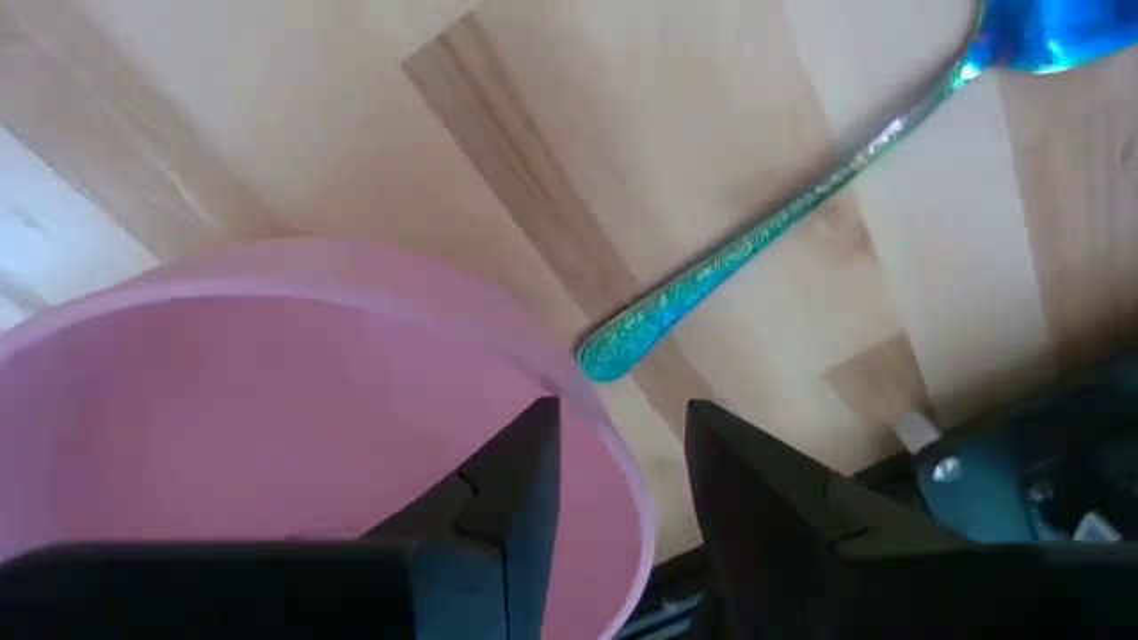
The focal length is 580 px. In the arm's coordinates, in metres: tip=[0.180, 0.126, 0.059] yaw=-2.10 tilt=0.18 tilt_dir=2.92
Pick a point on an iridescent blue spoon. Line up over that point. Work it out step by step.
Iridescent blue spoon: pixel (1037, 36)
Spot straight below the gripper: (594, 268)
Error right in the picture: about 0.109 m
Error up in the picture: about 0.061 m
Picture right, in the arm's axes = (cos(yaw), sin(yaw)) = (cos(-2.10), sin(-2.10)) = (-0.505, -0.863)
Picture up, in the arm's axes = (-sin(yaw), cos(yaw)) = (0.863, -0.505)
Move = error right * picture right + error up * picture up = 0.109 * (-0.505, -0.863) + 0.061 * (0.863, -0.505) = (-0.002, -0.125) m
Goal = tip + move = (0.180, 0.126) + (-0.002, -0.125) = (0.178, 0.001) m
Length of the move = sqrt((-0.002)^2 + (-0.125)^2) = 0.125 m
Lined up before the move (within 0.02 m)? 0.125 >= 0.02, so no
